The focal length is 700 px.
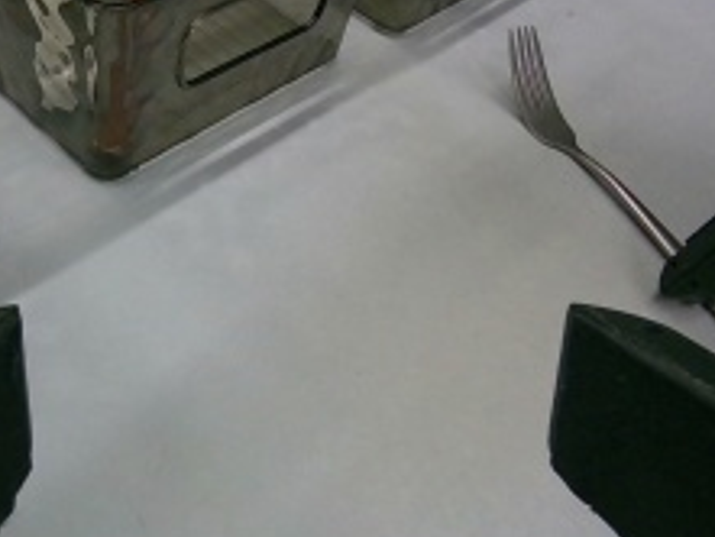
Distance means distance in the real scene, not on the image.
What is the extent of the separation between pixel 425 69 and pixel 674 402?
30.9cm

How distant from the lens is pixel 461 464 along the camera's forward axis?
23.6 centimetres

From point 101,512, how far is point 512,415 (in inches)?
5.59

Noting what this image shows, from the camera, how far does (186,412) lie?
0.216 metres

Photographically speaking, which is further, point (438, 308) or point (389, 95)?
point (389, 95)

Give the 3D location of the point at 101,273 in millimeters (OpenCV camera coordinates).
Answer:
(-90, 2, 237)

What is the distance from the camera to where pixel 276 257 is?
0.873 ft

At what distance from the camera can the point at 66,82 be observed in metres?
0.238

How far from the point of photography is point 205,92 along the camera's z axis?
0.898ft

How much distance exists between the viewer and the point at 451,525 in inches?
8.73

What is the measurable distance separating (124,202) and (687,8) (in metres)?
0.395

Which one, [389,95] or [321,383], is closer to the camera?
[321,383]

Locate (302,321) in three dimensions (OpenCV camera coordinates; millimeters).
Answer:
(-20, 19, 251)

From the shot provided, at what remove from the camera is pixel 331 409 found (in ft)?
0.765

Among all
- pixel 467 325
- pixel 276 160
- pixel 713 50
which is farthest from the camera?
pixel 713 50

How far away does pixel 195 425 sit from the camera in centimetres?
21.5

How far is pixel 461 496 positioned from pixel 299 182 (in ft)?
0.454

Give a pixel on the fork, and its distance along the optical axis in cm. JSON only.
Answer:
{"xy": [626, 198], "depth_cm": 34.0}
